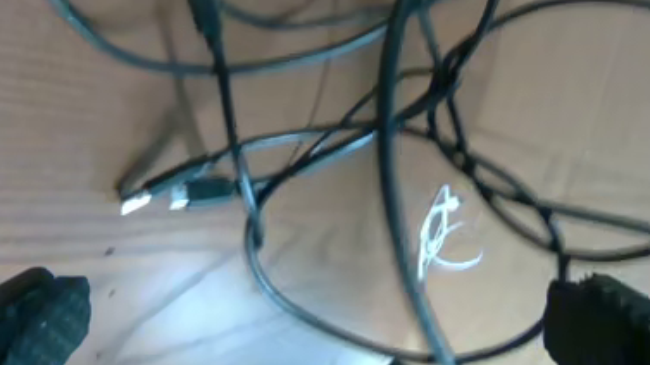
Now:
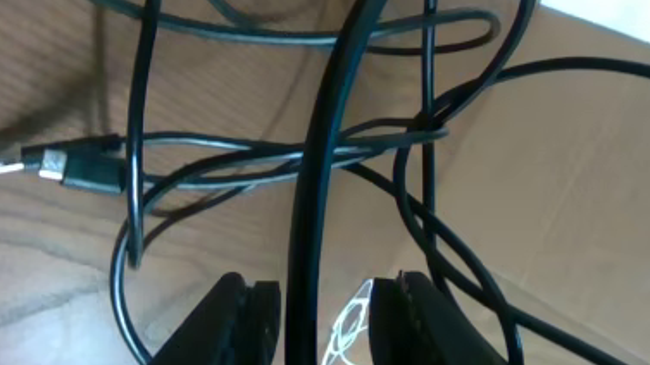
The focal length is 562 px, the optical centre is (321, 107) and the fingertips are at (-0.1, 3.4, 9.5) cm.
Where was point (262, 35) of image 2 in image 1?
[299, 56]
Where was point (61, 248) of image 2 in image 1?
[187, 245]
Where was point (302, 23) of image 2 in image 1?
[320, 5]
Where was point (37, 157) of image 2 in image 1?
[159, 188]
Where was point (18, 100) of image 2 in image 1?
[129, 152]
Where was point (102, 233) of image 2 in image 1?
[210, 224]
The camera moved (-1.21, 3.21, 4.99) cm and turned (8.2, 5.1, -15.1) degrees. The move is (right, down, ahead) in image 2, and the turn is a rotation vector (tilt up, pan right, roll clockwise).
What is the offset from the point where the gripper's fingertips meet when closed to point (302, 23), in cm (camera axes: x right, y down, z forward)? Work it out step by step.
In image 1: (320, 5)
Lens distortion: small
With the camera's turn undone = (320, 5) rotated by (-8.2, -5.1, 15.1) degrees = (287, 82)
Shift in y = 82 − 23 = 59 px
Pixels from centre = 82 − 107 = -25 px
Depth = (focal length × move down − pixels from centre × move ahead) ÷ shift = (562 × 3.21 − (-25) × 4.99) ÷ 59 = (1804.02 − (-124.75)) ÷ 59 = 1928.77 ÷ 59 = 32.7 cm
Right of the camera = (x − centre x) × depth ÷ focal length = (302 − 321) × 32.7 ÷ 562 = -1.1 cm
Down from the camera = (y − centre y) × depth ÷ focal length = (23 − 107) × 32.7 ÷ 562 = -4.9 cm
From the fingertips = (right, down, depth) − fingertips = (-1.1, -4.9, 32.7) − (-0.1, 3.4, 9.5) = (-1.0, -8.3, 23.2) cm
If I closed now, would that point be between the fingertips? no
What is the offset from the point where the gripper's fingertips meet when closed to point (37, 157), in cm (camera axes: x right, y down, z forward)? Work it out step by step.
In image 1: (159, 188)
Lens distortion: small
With the camera's turn undone = (159, 188) rotated by (-8.2, -5.1, 15.1) degrees = (71, 220)
Shift in y = 220 − 157 = 63 px
Pixels from centre = 220 − 107 = 113 px
Depth = (focal length × move down − pixels from centre × move ahead) ÷ shift = (562 × 3.21 − 113 × 4.99) ÷ 63 = (1804.02 − 563.87) ÷ 63 = 1240.15 ÷ 63 = 19.7 cm
Right of the camera ≈ -10.1 cm
Down from the camera ≈ 1.8 cm
From the fingertips = (right, down, depth) − fingertips = (-10.1, 1.8, 19.7) − (-0.1, 3.4, 9.5) = (-10.0, -1.6, 10.2) cm
If I closed now, would that point be between the fingertips? no
